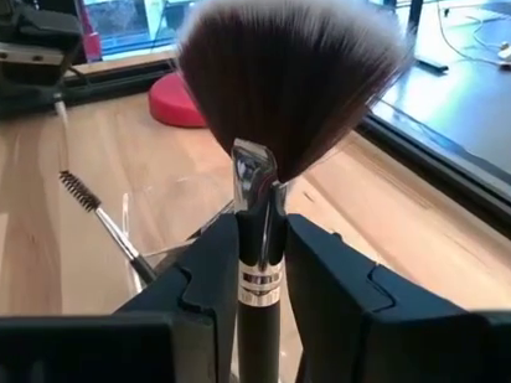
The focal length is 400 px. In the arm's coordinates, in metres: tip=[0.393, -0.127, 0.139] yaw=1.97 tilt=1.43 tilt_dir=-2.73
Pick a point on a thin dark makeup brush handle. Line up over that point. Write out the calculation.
Thin dark makeup brush handle: pixel (258, 320)
Where the gripper would land: (267, 229)
Offset right in the picture ≈ -0.004 m
Offset up in the picture ≈ -0.014 m
Picture right, in the arm's axes = (cos(yaw), sin(yaw)) = (cos(1.97), sin(1.97)) = (-0.389, 0.921)
Picture up, in the arm's axes = (-sin(yaw), cos(yaw)) = (-0.921, -0.389)
Move = offset right × picture right + offset up × picture up = -0.004 × (-0.389, 0.921) + (-0.014) × (-0.921, -0.389) = (0.014, 0.002) m
New position = tip + move = (0.393, -0.127) + (0.014, 0.002) = (0.407, -0.125) m
Length of the move = √(0.014² + 0.002²) = 0.014 m
Lined up before moving (within 0.02 m)? 0.014 < 0.02, so yes
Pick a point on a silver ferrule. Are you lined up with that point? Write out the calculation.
Silver ferrule: pixel (109, 223)
Where the gripper would land: (267, 229)
Offset right in the picture ≈ -0.072 m
Offset up in the picture ≈ 0.068 m
Picture right, in the arm's axes = (cos(yaw), sin(yaw)) = (cos(1.97), sin(1.97)) = (-0.389, 0.921)
Picture up, in the arm's axes = (-sin(yaw), cos(yaw)) = (-0.921, -0.389)
Move = offset right × picture right + offset up × picture up = -0.072 × (-0.389, 0.921) + 0.068 × (-0.921, -0.389) = (-0.035, -0.093) m
New position = tip + move = (0.393, -0.127) + (-0.035, -0.093) = (0.358, -0.220) m
Length of the move = √((-0.035)² + (-0.093)²) = 0.099 m
Lined up (within 0.02 m)? 0.099 ≥ 0.02, so no
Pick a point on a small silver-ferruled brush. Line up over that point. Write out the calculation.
Small silver-ferruled brush: pixel (128, 248)
Where the gripper would land: (267, 229)
Offset right in the picture ≈ -0.064 m
Offset up in the picture ≈ 0.063 m (measured in the arm's xy plane; from this camera angle, the point appears below the landing spot)
Picture right, in the arm's axes = (cos(yaw), sin(yaw)) = (cos(1.97), sin(1.97)) = (-0.389, 0.921)
Picture up, in the arm's axes = (-sin(yaw), cos(yaw)) = (-0.921, -0.389)
Move = offset right × picture right + offset up × picture up = -0.064 × (-0.389, 0.921) + 0.063 × (-0.921, -0.389) = (-0.033, -0.083) m
New position = tip + move = (0.393, -0.127) + (-0.033, -0.083) = (0.360, -0.210) m
Length of the move = √((-0.033)² + (-0.083)²) = 0.089 m
Lined up before moving (within 0.02 m)? 0.089 ≥ 0.02, so no
